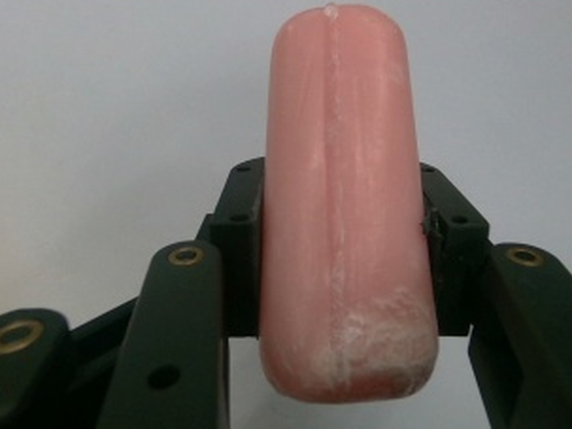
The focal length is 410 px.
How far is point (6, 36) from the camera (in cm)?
20.3
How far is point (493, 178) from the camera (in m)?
0.198
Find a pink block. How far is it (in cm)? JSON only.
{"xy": [348, 316], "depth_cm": 7.2}
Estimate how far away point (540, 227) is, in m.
0.190
